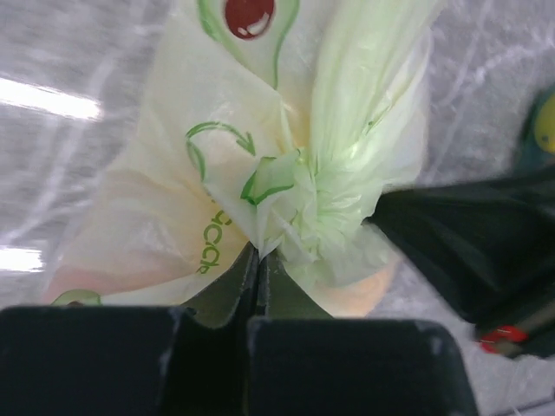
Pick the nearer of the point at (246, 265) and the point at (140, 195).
the point at (246, 265)
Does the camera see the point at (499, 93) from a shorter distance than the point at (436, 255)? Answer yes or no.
no
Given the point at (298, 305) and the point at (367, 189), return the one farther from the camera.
the point at (367, 189)
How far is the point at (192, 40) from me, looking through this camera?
approx. 214 mm
